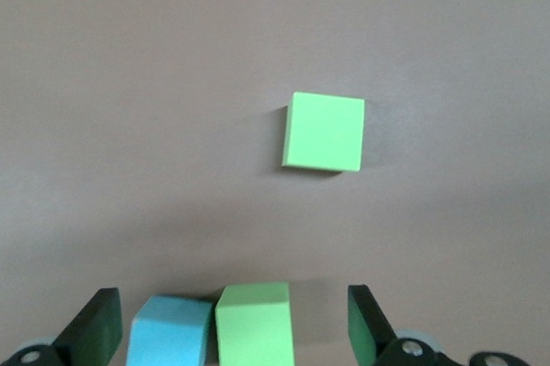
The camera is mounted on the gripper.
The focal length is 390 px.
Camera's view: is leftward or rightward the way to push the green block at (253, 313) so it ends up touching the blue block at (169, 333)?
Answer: leftward
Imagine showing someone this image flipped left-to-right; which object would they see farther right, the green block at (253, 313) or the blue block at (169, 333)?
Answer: the blue block
